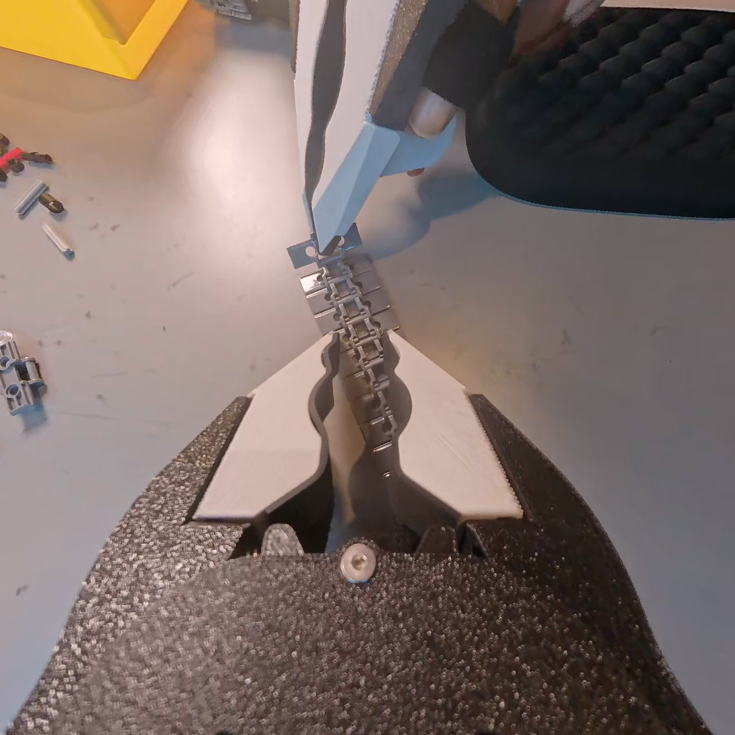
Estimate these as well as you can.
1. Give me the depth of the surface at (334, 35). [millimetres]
I'd estimate 111mm.
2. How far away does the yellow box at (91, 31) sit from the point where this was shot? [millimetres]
Close to 177mm.
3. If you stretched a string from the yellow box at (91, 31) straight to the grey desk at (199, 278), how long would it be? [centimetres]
Around 15.8cm, point to point.
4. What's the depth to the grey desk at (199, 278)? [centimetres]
About 16.9cm from the camera.
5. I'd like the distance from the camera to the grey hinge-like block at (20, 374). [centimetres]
It's roughly 15.6cm from the lens.
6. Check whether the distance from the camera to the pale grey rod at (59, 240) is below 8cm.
nope
